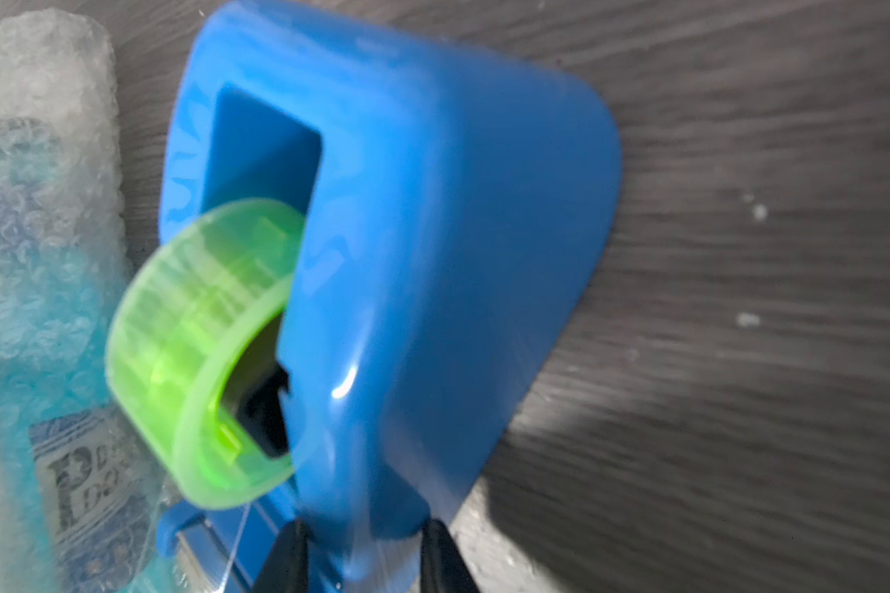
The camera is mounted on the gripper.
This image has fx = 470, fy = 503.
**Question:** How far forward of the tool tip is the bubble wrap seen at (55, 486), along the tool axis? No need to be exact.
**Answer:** 2 in

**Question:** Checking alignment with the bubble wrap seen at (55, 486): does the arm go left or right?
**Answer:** left

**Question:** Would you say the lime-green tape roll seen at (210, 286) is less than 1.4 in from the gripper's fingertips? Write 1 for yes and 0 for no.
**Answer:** 0

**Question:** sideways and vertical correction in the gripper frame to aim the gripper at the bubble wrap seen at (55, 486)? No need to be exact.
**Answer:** left: 5 in; down: 2 in

